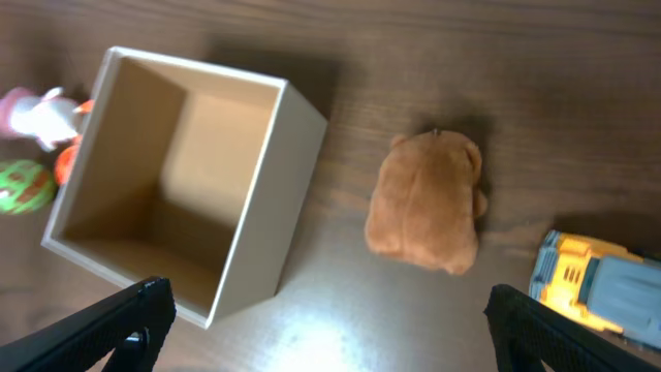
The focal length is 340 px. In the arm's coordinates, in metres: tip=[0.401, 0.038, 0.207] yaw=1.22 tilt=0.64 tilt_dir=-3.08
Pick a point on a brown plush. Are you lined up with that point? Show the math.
Brown plush: pixel (428, 205)
Where the gripper would land if lowered vertically: (392, 262)
Offset right in the picture ≈ 0.028 m
Offset up in the picture ≈ 0.040 m
Picture right, in the arm's axes = (cos(yaw), sin(yaw)) = (cos(1.22), sin(1.22)) = (0.344, 0.939)
Picture up, in the arm's axes = (-sin(yaw), cos(yaw)) = (-0.939, 0.344)
Move = offset right × picture right + offset up × picture up = 0.028 × (0.344, 0.939) + 0.040 × (-0.939, 0.344) = (-0.028, 0.040) m
Goal = tip + move = (0.401, 0.038) + (-0.028, 0.040) = (0.373, 0.078) m
Length of the move = √((-0.028)² + 0.040²) = 0.049 m
Lined up (within 0.02 m)? 0.049 ≥ 0.02, so no
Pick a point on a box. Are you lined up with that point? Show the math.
Box: pixel (178, 208)
Where the gripper would land if lowered vertically: (392, 262)
Offset right in the picture ≈ -0.240 m
Offset up in the picture ≈ 0.048 m
Picture right, in the arm's axes = (cos(yaw), sin(yaw)) = (cos(1.22), sin(1.22)) = (0.344, 0.939)
Picture up, in the arm's axes = (-sin(yaw), cos(yaw)) = (-0.939, 0.344)
Move = offset right × picture right + offset up × picture up = -0.240 × (0.344, 0.939) + 0.048 × (-0.939, 0.344) = (-0.128, -0.209) m
Goal = tip + move = (0.401, 0.038) + (-0.128, -0.209) = (0.273, -0.171) m
Length of the move = √((-0.128)² + (-0.209)²) = 0.245 m
Lined up (within 0.02 m)? 0.245 ≥ 0.02, so no
